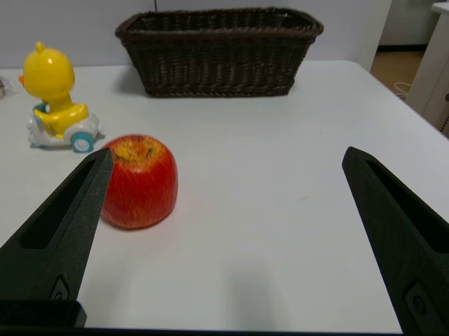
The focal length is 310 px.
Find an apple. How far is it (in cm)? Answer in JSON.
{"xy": [140, 179], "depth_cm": 25.4}
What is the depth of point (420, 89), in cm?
157.0
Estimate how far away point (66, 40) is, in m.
0.620
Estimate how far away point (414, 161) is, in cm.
36.8
